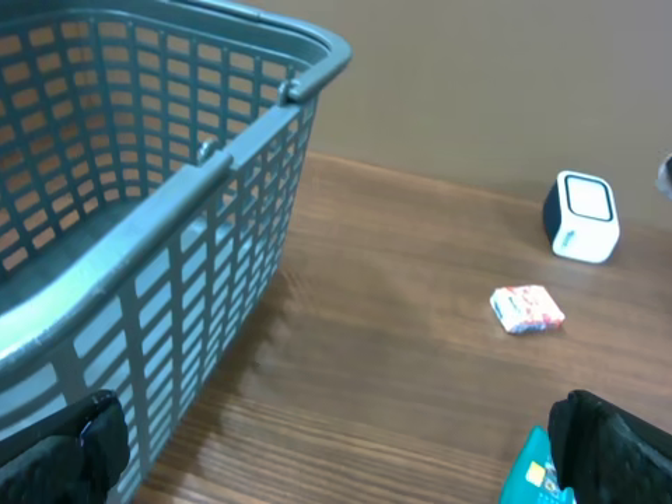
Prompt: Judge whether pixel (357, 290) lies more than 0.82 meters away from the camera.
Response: no

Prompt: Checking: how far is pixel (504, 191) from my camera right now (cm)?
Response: about 80.2 centimeters

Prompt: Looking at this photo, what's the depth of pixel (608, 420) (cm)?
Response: about 7.9 centimeters

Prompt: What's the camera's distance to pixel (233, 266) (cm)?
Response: about 33.0 centimeters

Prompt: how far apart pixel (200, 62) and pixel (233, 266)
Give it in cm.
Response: about 24.7 centimeters

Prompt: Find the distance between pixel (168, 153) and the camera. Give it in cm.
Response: about 53.1 centimeters

